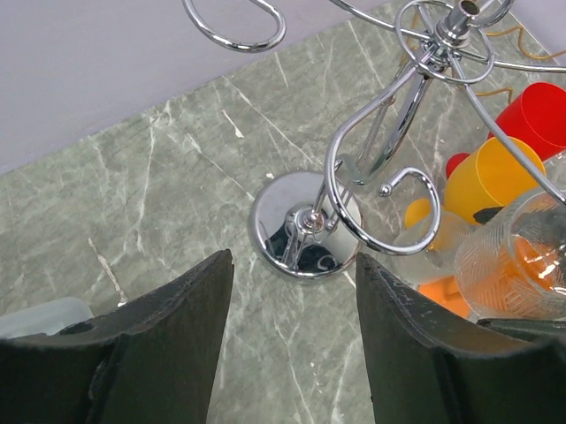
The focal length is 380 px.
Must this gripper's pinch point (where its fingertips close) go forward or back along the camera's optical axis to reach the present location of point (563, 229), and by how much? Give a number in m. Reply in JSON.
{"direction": "forward", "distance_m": 0.026}

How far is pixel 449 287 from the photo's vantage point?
48.3 cm

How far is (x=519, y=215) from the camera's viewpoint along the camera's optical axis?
18.9 centimetres

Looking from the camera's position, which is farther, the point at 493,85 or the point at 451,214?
the point at 493,85

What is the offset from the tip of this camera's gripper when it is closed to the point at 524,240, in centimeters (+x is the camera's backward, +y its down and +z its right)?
(-3.6, -0.4, 11.9)

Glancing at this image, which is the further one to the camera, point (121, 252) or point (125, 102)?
point (125, 102)

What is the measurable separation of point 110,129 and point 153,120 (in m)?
0.05

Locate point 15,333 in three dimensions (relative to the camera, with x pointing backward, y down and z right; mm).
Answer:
(-244, 75, -165)

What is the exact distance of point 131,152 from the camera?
0.48 meters

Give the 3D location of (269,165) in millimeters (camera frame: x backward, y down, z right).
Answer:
(-510, -62, -17)

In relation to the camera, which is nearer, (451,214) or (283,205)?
(451,214)

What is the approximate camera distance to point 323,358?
1.430 feet

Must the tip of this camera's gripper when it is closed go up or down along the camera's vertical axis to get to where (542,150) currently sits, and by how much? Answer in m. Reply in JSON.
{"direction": "up", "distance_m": 0.087}

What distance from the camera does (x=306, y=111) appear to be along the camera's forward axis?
549 millimetres

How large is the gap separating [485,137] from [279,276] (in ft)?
1.32

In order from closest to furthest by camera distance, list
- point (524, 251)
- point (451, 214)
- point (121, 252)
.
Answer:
point (524, 251), point (451, 214), point (121, 252)

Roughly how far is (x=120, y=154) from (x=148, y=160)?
0.108 feet

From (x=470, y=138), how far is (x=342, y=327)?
365 mm

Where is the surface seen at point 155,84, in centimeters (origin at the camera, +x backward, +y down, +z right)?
(-48.8, -16.0, -15.9)

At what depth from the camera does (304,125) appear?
540 mm

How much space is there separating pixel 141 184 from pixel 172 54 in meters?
0.16

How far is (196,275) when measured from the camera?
11.5 cm

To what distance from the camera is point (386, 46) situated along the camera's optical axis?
0.62m

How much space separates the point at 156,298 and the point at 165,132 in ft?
1.44

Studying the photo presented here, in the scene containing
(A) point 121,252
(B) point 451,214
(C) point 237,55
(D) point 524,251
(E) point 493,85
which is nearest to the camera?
(D) point 524,251

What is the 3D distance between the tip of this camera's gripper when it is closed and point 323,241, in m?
0.32

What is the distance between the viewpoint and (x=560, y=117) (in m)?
0.43
